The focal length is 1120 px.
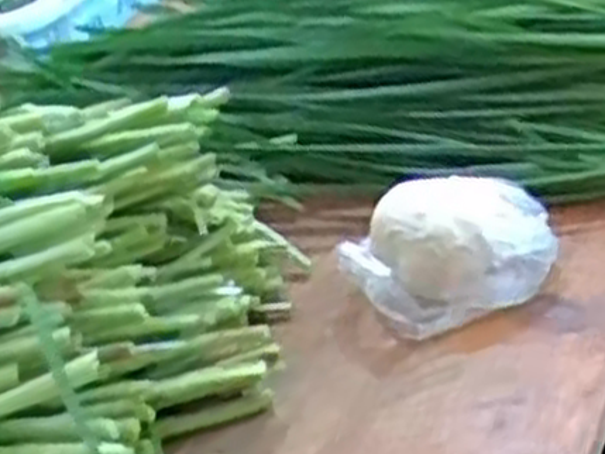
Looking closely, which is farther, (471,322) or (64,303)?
(471,322)

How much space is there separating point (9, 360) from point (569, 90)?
0.326 metres

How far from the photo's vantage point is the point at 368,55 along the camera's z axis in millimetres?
621

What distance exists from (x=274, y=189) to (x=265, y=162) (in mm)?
17

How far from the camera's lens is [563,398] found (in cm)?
46.4

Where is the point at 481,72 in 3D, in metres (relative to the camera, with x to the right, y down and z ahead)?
(0.095, -0.082, 0.593)

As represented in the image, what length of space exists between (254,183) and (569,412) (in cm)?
22.1

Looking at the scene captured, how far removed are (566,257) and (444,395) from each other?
0.108 metres

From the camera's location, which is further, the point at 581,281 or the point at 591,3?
the point at 591,3

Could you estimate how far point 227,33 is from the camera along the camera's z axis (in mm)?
678

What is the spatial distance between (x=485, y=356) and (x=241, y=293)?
0.372 ft

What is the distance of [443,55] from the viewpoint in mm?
602

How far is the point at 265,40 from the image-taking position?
0.660 meters

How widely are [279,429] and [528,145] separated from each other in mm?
204

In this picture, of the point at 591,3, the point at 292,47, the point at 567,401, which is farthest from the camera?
the point at 292,47

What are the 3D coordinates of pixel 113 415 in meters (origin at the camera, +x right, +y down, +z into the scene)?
(-0.073, 0.073, 0.442)

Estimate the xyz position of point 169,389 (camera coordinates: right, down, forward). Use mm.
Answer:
(-53, 66, 459)

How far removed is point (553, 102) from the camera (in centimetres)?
58.2

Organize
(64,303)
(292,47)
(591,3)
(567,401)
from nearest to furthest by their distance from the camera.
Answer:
(64,303)
(567,401)
(591,3)
(292,47)

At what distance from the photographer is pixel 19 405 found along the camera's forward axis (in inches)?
15.43

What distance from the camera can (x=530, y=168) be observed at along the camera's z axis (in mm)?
566

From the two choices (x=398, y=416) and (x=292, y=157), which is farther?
(x=292, y=157)

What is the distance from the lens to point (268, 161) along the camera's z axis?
605 millimetres
